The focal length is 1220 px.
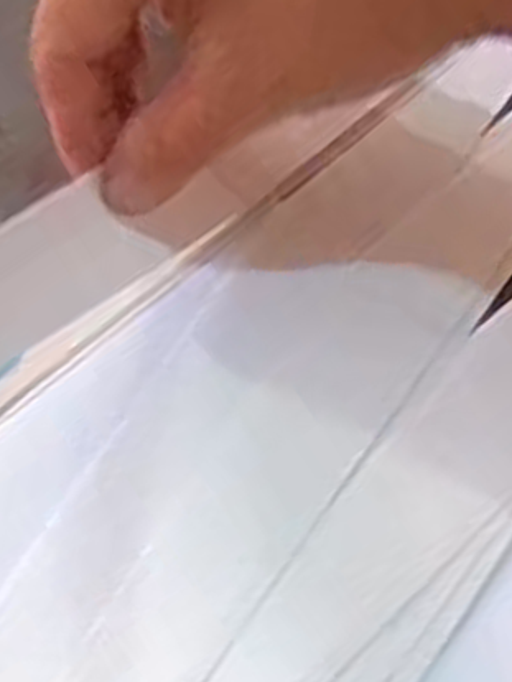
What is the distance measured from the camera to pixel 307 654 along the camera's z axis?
0.948 ft

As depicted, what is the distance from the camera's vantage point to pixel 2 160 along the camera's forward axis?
13.82 inches

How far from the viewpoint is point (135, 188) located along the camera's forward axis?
314 millimetres

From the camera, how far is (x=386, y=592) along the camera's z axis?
0.298 m

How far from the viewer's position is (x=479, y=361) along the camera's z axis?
323 millimetres

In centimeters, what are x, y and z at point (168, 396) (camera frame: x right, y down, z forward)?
(-2.2, 1.4, 31.3)

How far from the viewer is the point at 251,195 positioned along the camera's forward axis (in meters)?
0.345

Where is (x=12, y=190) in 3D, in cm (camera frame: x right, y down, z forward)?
(-6.8, -4.2, 34.6)

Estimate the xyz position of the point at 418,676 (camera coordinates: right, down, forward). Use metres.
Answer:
(0.039, 0.080, 0.289)

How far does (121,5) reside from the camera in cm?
28.4

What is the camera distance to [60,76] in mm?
298

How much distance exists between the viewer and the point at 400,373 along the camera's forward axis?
0.321 m
